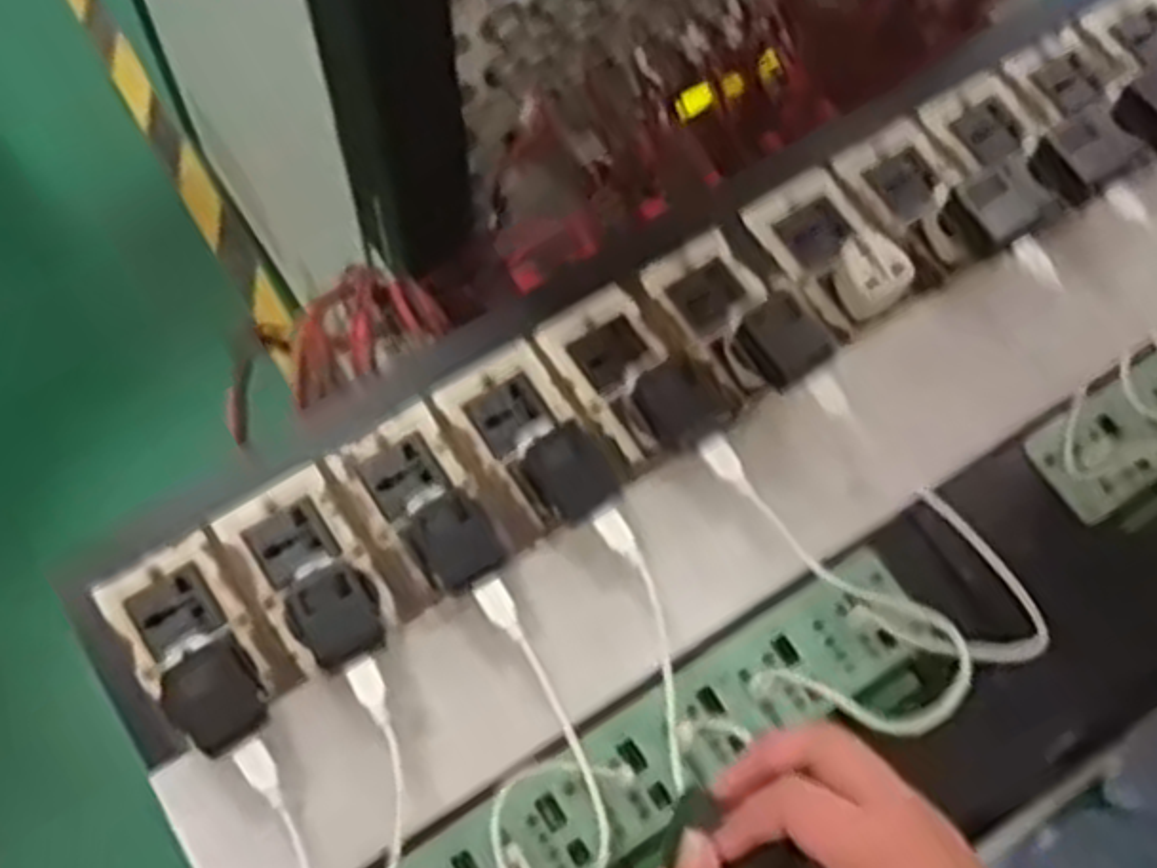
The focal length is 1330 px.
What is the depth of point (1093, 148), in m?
0.777
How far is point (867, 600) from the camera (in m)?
0.652
